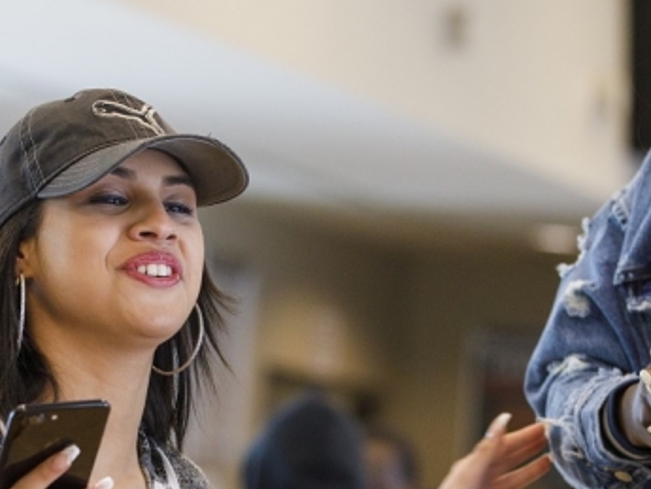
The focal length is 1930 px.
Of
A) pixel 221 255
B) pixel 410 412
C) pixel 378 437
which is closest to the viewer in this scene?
pixel 378 437

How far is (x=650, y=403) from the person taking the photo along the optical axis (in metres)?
2.02

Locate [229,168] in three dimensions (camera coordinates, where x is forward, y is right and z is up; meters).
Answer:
(2.22, -0.11, 0.09)

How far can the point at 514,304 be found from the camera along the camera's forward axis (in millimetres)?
12591

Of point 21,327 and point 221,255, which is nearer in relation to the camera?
point 21,327

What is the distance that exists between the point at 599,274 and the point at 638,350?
0.11m

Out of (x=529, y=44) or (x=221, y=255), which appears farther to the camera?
(x=221, y=255)

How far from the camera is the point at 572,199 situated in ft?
28.9

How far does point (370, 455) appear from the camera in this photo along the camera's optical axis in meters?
7.18

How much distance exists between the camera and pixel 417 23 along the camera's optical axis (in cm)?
677

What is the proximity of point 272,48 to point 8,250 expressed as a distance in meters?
3.60

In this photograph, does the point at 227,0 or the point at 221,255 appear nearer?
the point at 227,0

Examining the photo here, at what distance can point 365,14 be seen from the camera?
6338 millimetres

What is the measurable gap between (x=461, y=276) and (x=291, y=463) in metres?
7.78

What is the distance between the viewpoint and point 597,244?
2420 millimetres

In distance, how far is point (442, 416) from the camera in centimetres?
1274

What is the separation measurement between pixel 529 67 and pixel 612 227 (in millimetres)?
5468

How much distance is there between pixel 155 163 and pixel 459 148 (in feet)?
17.1

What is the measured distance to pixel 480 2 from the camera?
7267mm

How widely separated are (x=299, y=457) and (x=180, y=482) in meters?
2.81

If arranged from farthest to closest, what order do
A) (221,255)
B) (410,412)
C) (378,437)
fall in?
1. (410,412)
2. (221,255)
3. (378,437)

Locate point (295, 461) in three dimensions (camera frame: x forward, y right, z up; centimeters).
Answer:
(504, -8, -57)

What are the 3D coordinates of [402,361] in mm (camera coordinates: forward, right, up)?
(12948, 519, -786)
